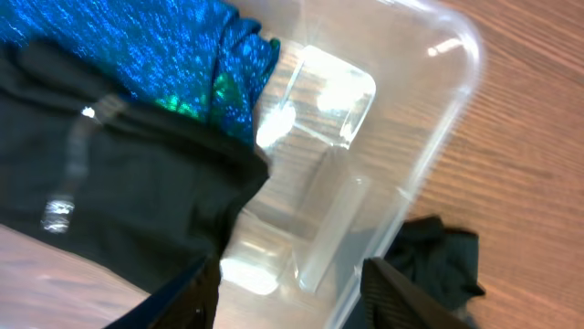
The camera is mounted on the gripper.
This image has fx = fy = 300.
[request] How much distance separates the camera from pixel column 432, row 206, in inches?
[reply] Around 11.6 inches
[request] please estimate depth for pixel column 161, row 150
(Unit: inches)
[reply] Around 8.4 inches
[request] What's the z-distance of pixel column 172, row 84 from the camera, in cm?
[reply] Around 22.2 centimetres
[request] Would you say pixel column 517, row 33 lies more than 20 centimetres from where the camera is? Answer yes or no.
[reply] Yes
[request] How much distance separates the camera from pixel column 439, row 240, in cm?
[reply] Around 29.3 centimetres
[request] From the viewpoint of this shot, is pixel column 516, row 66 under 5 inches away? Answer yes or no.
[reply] No
